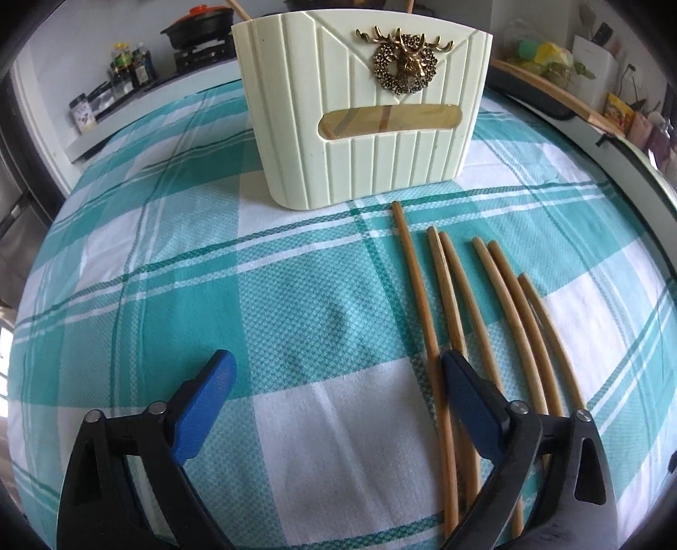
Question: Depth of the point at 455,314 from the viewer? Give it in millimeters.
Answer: 118 millimeters

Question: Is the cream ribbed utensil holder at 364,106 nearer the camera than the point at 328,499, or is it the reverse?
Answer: the point at 328,499

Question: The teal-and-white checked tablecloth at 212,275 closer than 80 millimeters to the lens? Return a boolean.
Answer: false

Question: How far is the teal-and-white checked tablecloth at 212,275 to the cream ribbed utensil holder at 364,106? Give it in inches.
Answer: 5.0 inches

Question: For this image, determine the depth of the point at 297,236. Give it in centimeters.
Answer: 15.4 centimeters

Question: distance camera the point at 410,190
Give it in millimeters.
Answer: 176 millimeters

